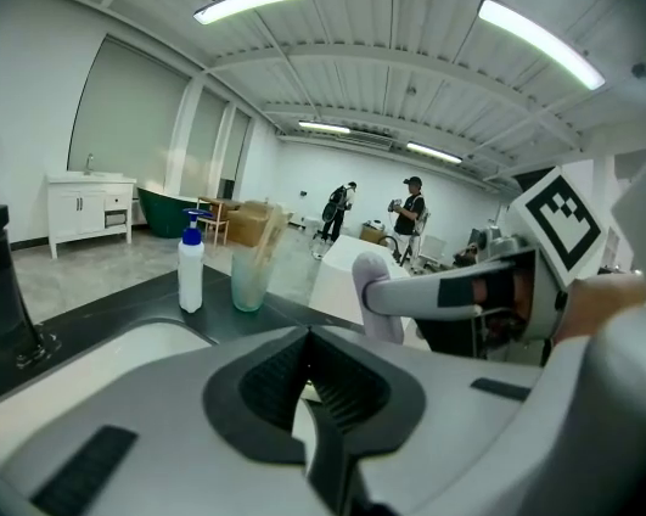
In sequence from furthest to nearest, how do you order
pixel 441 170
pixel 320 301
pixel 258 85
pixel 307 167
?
pixel 307 167 → pixel 441 170 → pixel 258 85 → pixel 320 301

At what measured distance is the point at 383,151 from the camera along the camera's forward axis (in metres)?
3.786

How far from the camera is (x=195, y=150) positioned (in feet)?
7.751

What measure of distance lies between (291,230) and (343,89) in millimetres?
3132

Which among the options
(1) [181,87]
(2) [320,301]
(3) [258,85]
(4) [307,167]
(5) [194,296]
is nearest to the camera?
(5) [194,296]

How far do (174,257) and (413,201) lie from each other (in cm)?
307.7

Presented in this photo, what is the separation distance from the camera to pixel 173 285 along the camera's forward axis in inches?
11.87

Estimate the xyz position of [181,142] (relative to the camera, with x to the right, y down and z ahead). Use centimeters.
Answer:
(-212.2, -171.4, 198.3)

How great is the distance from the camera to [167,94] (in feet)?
4.719

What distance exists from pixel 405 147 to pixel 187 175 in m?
4.604

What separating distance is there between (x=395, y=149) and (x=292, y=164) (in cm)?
264.5

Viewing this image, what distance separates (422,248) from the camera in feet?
11.591

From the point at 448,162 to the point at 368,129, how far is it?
6.906ft

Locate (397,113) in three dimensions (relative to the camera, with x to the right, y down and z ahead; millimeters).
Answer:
(1372, -2486, 2576)

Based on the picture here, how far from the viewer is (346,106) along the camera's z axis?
2738 mm

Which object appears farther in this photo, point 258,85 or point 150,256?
point 258,85

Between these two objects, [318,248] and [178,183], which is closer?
[178,183]

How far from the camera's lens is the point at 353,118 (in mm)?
2825

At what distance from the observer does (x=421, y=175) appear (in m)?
3.929

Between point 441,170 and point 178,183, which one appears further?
point 441,170

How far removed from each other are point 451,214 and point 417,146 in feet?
6.745

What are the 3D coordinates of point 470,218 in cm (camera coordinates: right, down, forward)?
(375.7, -90.7, 398.7)

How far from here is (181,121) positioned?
181.4cm
